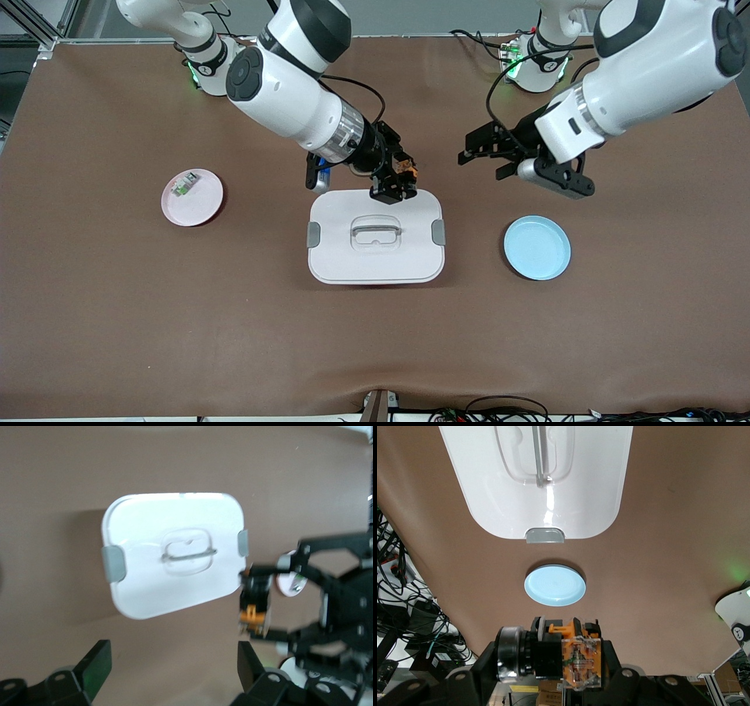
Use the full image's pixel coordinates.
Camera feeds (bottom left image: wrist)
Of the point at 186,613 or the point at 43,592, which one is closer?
the point at 43,592

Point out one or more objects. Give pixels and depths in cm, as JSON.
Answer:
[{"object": "box", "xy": [151, 582], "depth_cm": 44.3}, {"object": "held switch", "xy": [255, 612], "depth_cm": 30.5}]

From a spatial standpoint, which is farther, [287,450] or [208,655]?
[287,450]

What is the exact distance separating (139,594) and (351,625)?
331mm

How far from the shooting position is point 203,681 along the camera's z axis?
0.737 meters

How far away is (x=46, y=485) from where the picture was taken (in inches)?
18.34

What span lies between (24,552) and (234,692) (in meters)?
0.786

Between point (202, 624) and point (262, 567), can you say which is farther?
point (202, 624)

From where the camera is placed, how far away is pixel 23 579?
0.463 meters

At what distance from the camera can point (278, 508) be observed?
0.831m

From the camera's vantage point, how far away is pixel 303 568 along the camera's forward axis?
270 millimetres

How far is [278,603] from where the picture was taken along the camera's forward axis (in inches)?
35.17

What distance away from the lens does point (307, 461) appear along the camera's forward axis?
888 mm

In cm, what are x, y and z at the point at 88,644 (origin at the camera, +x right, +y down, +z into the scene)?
(-24.2, 18.2, 54.2)

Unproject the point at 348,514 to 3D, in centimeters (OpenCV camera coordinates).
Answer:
(77.8, -26.6, 108.8)

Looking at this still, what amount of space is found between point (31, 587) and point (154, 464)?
407mm

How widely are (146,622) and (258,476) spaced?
0.598 metres

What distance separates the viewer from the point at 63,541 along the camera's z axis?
1.617ft
